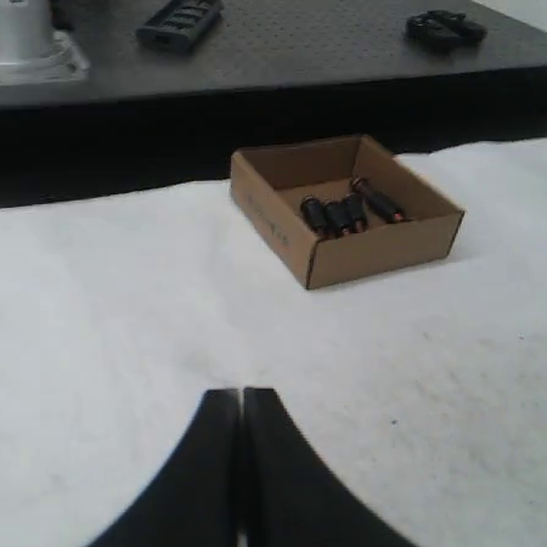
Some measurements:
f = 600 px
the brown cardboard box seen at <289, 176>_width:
16.6 cm
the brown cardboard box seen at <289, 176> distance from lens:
57.7 cm
